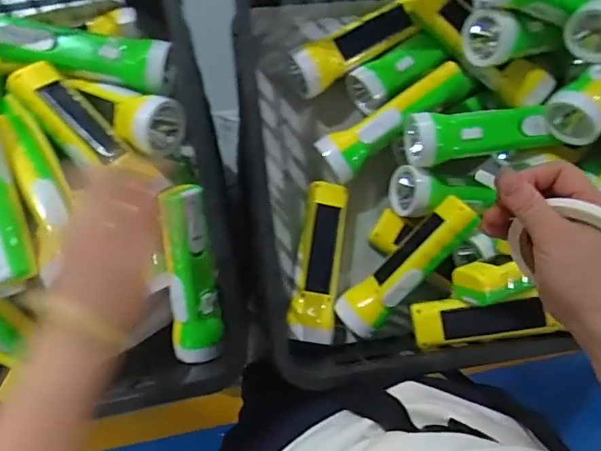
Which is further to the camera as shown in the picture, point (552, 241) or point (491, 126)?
point (491, 126)

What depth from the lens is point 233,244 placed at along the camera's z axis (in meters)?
0.47

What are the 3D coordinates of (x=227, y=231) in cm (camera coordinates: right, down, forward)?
(-6.5, 0.5, 46.8)

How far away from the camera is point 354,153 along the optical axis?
557mm

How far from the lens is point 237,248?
46.5cm

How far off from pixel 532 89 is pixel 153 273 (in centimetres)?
43.9

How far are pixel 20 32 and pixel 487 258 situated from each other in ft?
1.67

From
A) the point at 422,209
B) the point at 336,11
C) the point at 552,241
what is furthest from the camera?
the point at 336,11

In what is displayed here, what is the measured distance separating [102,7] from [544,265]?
1.610 ft

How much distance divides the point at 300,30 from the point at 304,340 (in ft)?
1.15

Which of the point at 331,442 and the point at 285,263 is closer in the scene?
the point at 331,442

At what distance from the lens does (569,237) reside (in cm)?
33.7

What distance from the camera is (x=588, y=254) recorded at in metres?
0.33

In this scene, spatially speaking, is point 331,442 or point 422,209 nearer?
point 331,442

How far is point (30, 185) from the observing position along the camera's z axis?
0.45m

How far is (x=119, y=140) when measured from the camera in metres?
0.50

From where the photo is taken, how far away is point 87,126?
1.620 ft

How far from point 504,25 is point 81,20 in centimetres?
43.2

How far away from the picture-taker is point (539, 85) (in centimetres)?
56.4

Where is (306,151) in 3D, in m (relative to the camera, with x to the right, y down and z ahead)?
(0.007, -0.083, 0.595)

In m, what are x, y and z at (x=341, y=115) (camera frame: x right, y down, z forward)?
(0.049, -0.132, 0.627)

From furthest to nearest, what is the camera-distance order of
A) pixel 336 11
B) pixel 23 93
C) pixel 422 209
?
1. pixel 336 11
2. pixel 422 209
3. pixel 23 93

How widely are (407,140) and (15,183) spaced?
15.02 inches
